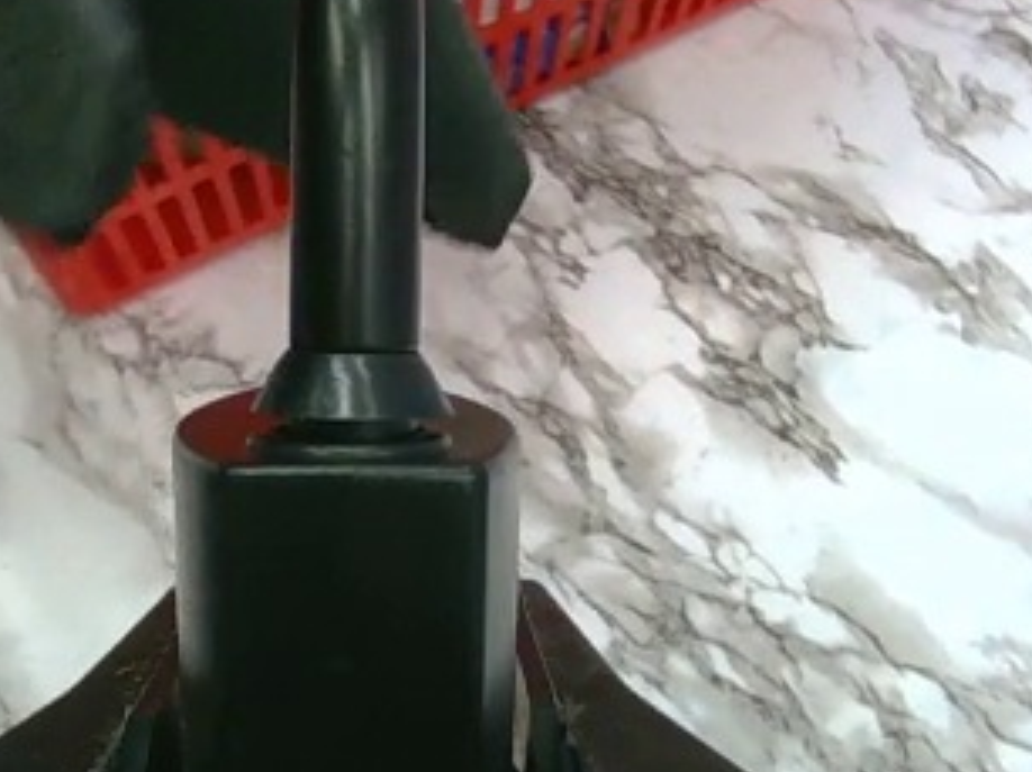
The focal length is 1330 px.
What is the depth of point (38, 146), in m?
0.072
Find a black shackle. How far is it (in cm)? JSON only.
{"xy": [349, 99], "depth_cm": 10.0}
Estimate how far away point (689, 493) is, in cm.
47.4
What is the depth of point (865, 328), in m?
0.503
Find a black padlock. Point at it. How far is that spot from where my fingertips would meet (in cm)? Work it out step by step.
Where the fingertips would meet: at (362, 617), depth ≈ 14.9 cm
Black padlock: at (345, 743), depth ≈ 9.6 cm
Ahead = object depth - fingertip depth = 9.6 - 14.9 = -5.3 cm
Right of the fingertips ≈ 0.1 cm
Down from the fingertips ≈ 0.2 cm
Straight-line distance = √(ahead² + right² + down²) = √((-5.3)² + 0.1² + 0.2²) = 5.3 cm
